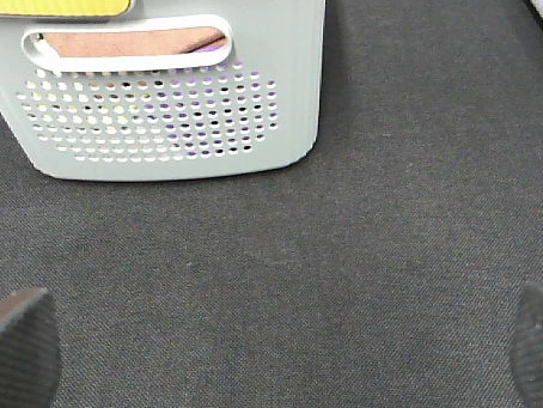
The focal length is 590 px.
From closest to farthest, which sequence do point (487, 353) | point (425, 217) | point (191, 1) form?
point (191, 1) < point (487, 353) < point (425, 217)

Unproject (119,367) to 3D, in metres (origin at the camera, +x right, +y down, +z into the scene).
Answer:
(-0.092, 0.099, 0.368)

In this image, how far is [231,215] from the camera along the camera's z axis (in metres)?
0.428

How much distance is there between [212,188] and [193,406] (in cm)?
15.8

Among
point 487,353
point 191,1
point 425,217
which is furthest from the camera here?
point 425,217

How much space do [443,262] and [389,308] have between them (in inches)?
1.99

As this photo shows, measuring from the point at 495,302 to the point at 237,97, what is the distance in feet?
0.689

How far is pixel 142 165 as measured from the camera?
0.428 meters

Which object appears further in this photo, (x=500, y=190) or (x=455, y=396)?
(x=500, y=190)

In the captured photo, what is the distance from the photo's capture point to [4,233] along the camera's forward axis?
43.2cm

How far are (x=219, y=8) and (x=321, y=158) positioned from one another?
0.561ft

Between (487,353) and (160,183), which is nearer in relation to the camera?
(487,353)

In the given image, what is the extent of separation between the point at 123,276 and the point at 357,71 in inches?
10.39

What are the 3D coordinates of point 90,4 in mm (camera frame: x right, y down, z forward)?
(-91, -101, 297)

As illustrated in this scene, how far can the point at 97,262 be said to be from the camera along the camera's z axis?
1.355ft

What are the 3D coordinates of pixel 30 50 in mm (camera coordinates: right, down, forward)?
(-136, -86, 334)

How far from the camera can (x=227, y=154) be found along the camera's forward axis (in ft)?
1.384

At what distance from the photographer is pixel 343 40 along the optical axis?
540mm

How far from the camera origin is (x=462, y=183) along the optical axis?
0.433m

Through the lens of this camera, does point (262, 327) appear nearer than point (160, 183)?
Yes

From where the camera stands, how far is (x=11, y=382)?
98mm

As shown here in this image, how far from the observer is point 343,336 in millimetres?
370

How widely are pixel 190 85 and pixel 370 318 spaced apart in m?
0.184
